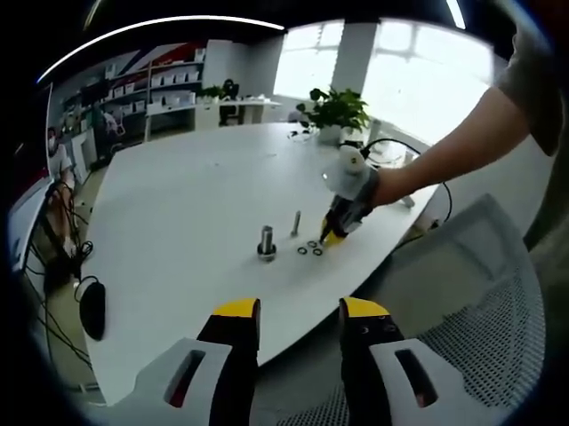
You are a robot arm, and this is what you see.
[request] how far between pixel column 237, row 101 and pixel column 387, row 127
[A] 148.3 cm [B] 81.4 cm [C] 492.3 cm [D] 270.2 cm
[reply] D
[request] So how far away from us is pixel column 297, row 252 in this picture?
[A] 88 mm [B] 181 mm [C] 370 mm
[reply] C
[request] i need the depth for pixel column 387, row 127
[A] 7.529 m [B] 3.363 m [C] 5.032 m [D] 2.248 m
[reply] D
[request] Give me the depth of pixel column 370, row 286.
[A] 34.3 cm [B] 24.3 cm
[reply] A
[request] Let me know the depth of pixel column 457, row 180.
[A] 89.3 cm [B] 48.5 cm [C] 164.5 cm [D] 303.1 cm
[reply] C
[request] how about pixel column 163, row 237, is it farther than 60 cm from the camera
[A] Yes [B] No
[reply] B
